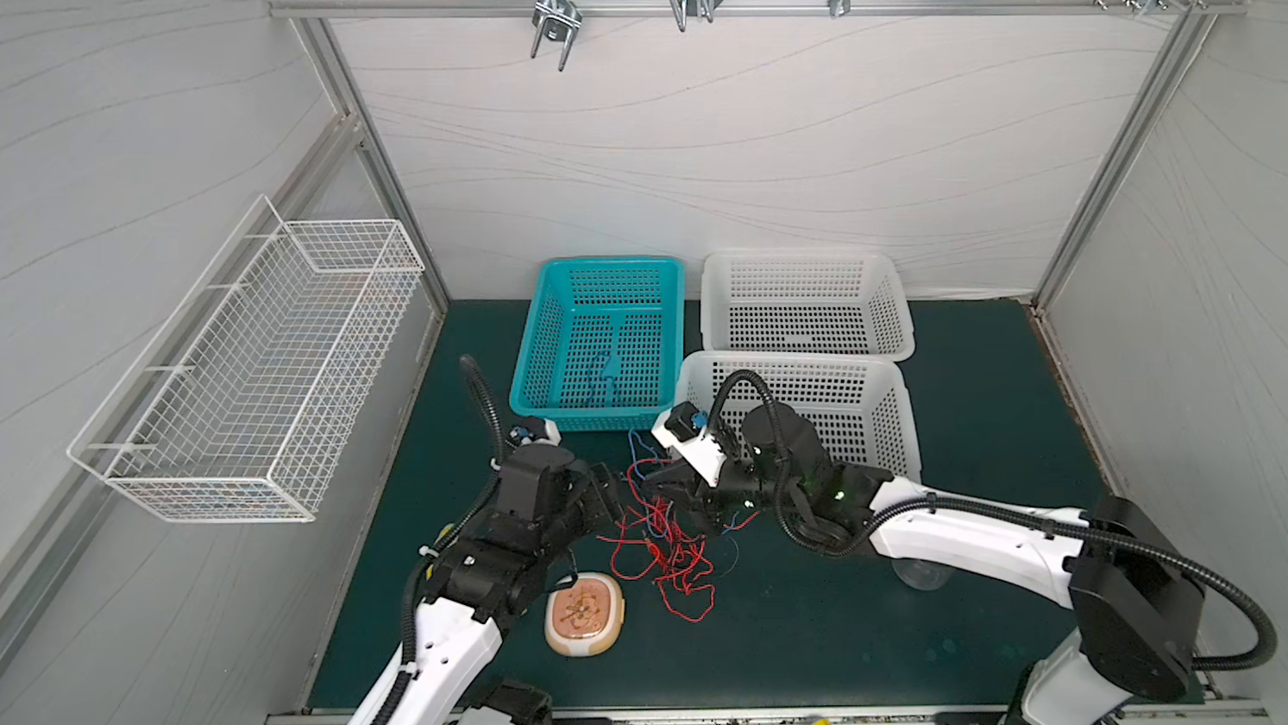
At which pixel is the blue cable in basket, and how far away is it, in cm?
(623, 368), 113.4 cm
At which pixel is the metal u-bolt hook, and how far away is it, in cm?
(559, 17), 83.2 cm
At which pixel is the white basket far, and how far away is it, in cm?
(843, 304), 123.3 cm
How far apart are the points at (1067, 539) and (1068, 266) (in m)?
0.858
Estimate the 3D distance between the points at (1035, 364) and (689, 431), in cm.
80.4
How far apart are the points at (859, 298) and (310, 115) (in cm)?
93.3
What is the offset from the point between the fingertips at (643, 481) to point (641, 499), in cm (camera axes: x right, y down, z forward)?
-1.1, 3.7, 7.0
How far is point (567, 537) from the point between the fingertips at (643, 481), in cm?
12.8
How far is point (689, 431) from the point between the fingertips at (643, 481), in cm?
13.5
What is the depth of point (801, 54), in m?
0.891
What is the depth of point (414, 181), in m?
1.065
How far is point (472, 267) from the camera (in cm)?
119.8
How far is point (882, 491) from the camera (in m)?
0.601
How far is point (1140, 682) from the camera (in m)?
0.468
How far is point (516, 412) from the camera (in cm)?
96.3
